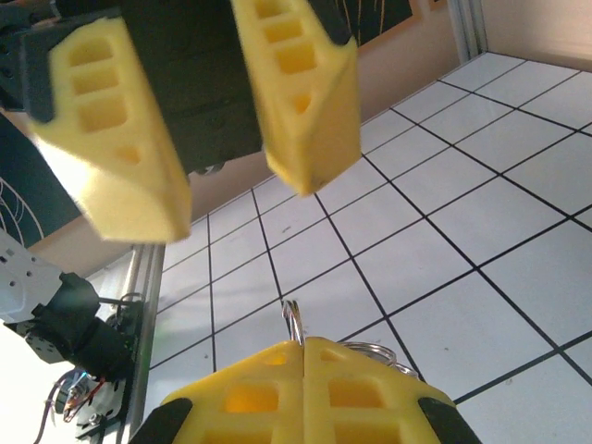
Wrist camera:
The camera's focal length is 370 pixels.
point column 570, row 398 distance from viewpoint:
0.250 meters
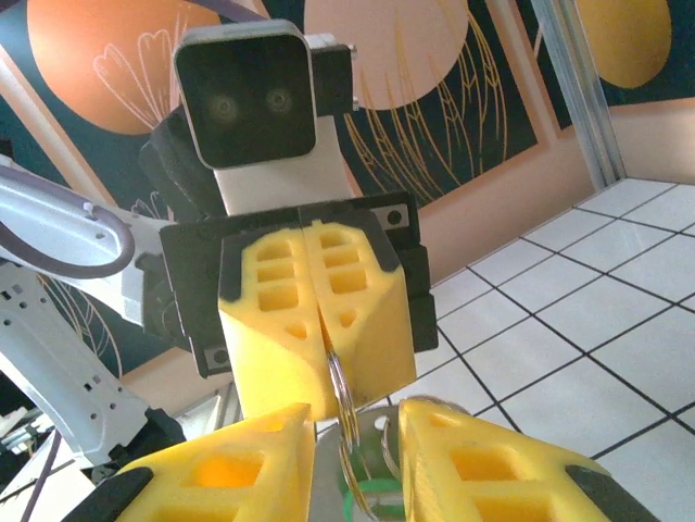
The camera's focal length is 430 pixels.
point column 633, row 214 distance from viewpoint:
0.592 meters
